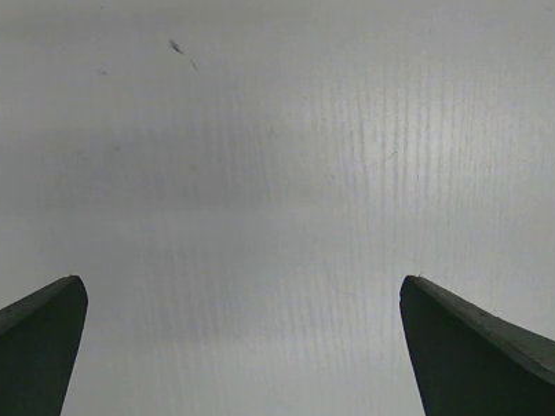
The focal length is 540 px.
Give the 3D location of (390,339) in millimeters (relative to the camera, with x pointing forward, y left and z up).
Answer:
(254, -52, -63)

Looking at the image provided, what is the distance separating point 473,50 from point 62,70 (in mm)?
177

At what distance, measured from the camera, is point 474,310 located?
0.114 meters

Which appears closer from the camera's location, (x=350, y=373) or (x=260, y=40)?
(x=260, y=40)

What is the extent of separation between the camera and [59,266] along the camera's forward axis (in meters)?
0.241

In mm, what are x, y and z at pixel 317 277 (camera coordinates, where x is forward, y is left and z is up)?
(248, -17, -33)

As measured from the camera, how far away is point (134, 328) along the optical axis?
24.7 cm

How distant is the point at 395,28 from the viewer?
23.2cm

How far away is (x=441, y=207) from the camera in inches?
9.64

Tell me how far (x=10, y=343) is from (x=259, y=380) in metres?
0.173

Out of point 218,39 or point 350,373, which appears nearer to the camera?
point 218,39

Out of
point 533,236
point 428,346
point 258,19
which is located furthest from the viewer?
point 533,236

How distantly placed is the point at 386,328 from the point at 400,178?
7.1 centimetres

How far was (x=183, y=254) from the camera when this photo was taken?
24.3 cm

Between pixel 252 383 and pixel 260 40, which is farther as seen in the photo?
pixel 252 383

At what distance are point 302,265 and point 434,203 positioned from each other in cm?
6.6

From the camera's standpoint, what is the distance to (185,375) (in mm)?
253

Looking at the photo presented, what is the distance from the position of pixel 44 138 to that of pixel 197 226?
0.258 feet

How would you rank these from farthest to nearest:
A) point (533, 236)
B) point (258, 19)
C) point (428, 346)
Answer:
point (533, 236) > point (258, 19) > point (428, 346)

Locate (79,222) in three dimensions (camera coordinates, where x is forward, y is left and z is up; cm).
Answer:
(23.8, 9.3, -0.7)

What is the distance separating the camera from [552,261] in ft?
0.823

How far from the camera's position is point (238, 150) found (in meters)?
0.237
